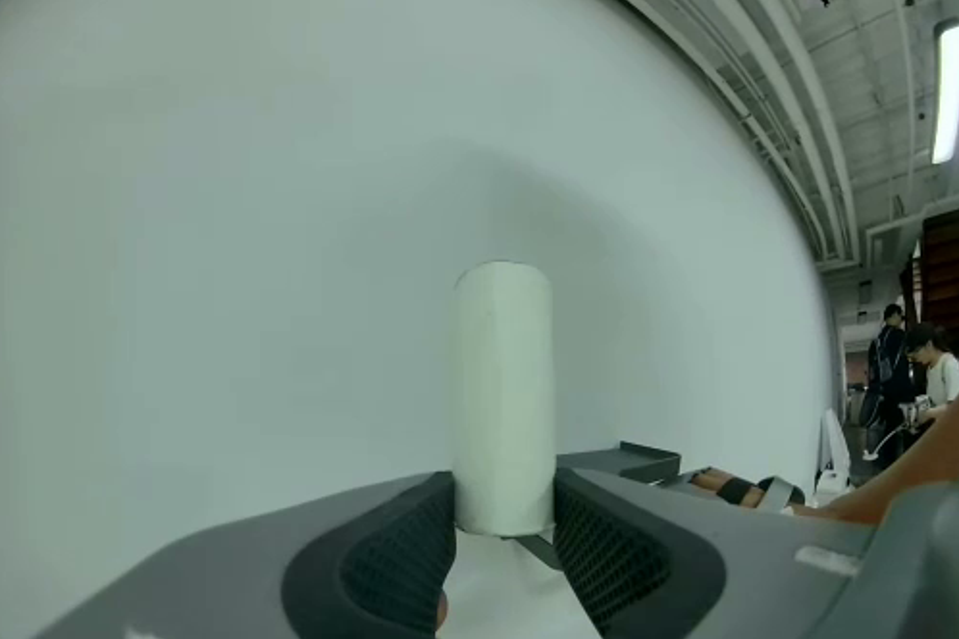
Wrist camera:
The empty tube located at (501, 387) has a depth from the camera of 4.1 inches.
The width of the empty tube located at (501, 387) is 1.5 inches.
